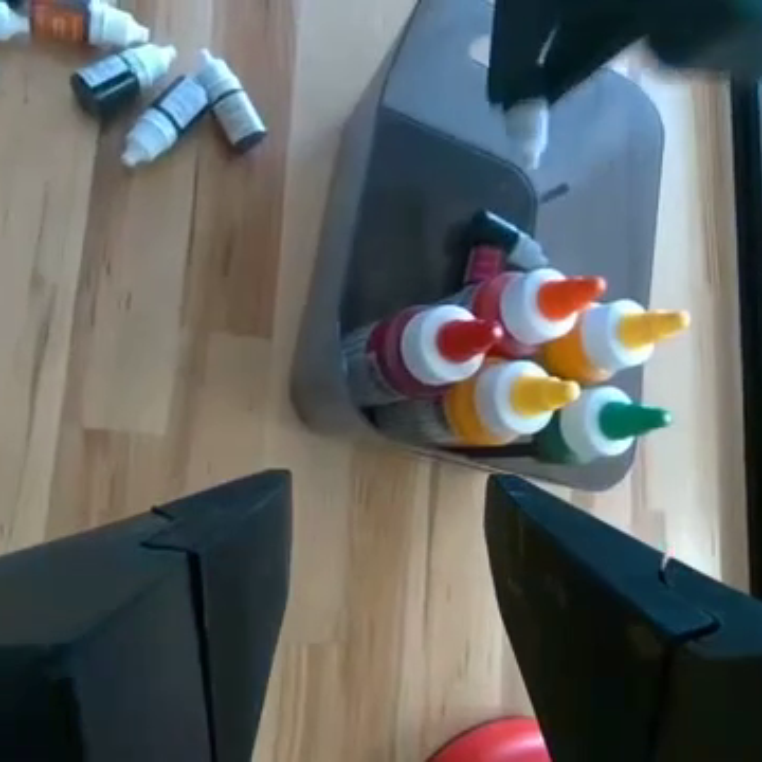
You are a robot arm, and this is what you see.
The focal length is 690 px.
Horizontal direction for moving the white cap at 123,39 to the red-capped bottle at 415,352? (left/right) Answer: Right.
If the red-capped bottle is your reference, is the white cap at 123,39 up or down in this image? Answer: Up.
